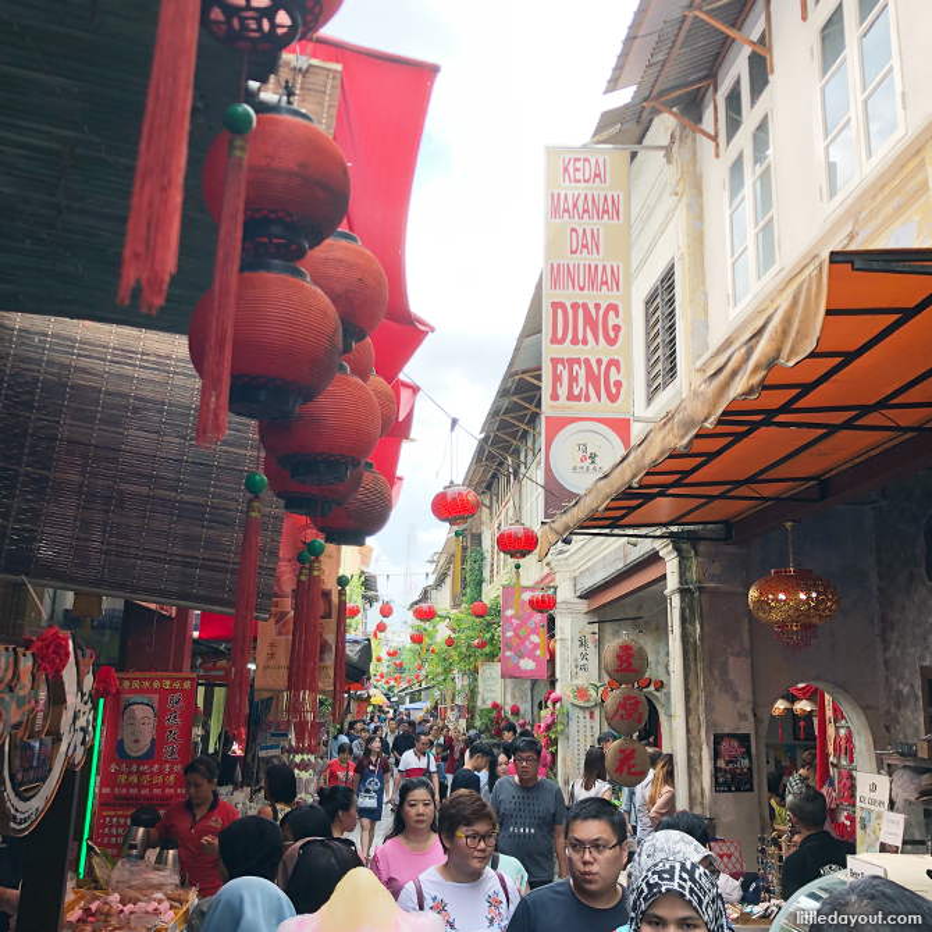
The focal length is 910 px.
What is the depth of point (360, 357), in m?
4.602
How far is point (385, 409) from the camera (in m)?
5.379
